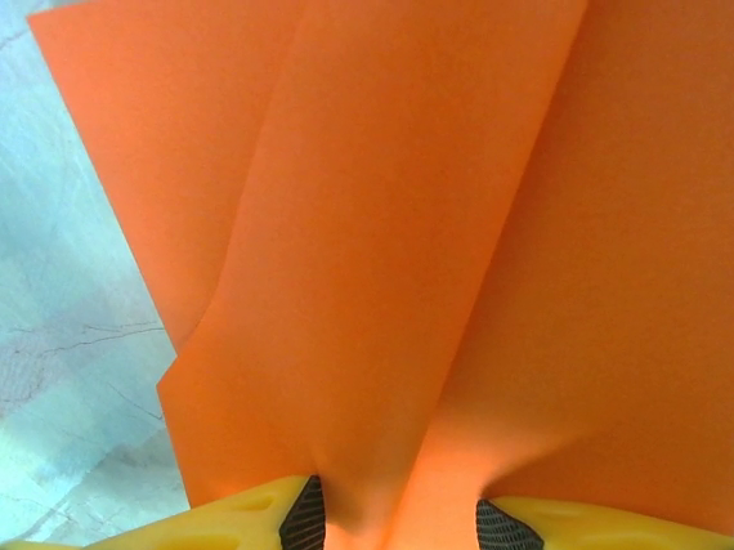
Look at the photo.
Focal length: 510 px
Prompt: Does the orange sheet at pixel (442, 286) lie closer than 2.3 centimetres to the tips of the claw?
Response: No

